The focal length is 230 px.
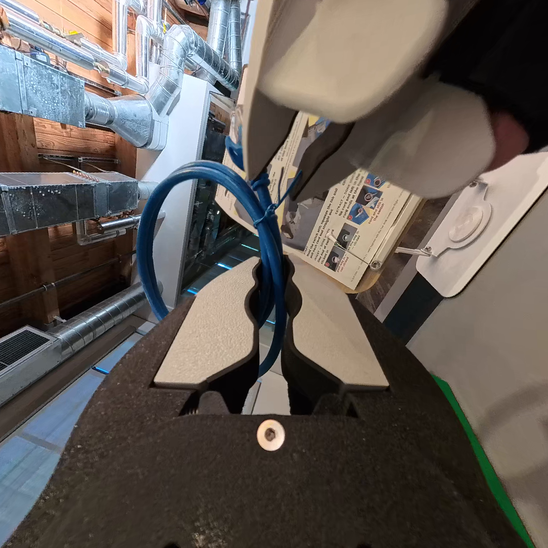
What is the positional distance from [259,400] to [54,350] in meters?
2.266

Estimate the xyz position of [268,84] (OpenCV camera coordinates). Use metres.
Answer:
(-0.002, -0.057, 0.070)

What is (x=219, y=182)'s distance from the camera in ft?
0.391

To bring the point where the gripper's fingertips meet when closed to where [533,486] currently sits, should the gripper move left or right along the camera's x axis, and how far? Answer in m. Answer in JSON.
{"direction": "right", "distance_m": 0.225}

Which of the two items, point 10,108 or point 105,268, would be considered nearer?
point 10,108

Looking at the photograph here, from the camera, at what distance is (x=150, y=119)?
2310 mm

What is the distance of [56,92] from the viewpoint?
152.2cm

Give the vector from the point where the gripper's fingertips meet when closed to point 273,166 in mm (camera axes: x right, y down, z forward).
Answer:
(1, -187, 274)

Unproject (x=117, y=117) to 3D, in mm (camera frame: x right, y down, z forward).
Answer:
(-1376, -1373, 2020)

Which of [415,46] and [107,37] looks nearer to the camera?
[415,46]

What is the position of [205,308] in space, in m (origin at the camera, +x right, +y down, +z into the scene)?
(-0.026, 0.013, 0.088)

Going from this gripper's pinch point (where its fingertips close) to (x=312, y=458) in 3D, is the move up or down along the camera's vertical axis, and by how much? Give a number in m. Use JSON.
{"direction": "down", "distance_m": 0.045}

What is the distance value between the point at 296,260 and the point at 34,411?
3409 mm

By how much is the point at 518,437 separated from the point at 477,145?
0.304m

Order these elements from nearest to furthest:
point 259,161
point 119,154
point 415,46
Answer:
point 415,46 → point 259,161 → point 119,154

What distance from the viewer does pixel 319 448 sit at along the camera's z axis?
4.7 cm

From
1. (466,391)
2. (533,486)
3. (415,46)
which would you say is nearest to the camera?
(415,46)

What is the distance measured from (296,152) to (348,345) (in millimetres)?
389

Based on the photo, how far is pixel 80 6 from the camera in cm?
198.9

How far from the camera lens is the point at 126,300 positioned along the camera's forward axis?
287.7 cm

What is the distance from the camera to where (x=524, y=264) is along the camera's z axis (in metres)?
0.278

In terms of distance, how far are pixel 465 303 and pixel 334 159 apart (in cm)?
36.2

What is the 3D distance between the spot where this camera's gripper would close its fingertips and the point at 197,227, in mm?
4040

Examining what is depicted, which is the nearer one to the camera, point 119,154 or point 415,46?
point 415,46

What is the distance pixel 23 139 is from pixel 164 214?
4.450 feet

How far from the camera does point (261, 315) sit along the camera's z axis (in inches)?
5.00

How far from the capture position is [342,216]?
378 millimetres
